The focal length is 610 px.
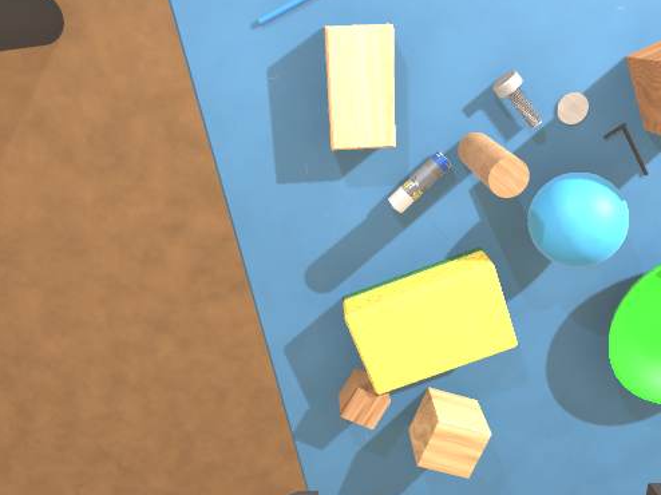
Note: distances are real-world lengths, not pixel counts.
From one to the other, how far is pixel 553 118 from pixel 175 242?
955 millimetres

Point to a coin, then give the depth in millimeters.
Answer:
[572,107], 422 millimeters

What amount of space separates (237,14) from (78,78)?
0.852m

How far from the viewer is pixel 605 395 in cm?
51.4

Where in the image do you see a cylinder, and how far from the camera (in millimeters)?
[494, 165], 355 millimeters

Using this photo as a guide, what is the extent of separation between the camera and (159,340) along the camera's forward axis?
4.372ft

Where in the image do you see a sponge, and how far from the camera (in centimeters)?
(430, 320), 44.2 centimeters

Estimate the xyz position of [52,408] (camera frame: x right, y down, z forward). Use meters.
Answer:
(-0.614, 0.357, 1.385)

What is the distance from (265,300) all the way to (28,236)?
944 millimetres

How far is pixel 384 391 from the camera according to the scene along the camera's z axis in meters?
0.463

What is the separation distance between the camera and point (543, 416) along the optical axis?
520 mm

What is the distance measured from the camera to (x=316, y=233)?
1.482 ft

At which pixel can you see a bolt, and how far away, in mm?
[517, 96], 407 mm

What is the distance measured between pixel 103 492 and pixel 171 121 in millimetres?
908

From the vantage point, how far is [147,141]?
3.864ft

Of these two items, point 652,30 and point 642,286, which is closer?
point 652,30

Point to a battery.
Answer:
(419, 182)

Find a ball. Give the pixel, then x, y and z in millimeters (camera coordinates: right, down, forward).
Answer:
(578, 220), at (161, -18, 388)

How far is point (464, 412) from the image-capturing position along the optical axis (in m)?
0.485

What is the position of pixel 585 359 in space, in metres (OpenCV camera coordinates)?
(0.213, 0.093, 0.500)

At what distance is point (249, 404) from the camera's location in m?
1.400
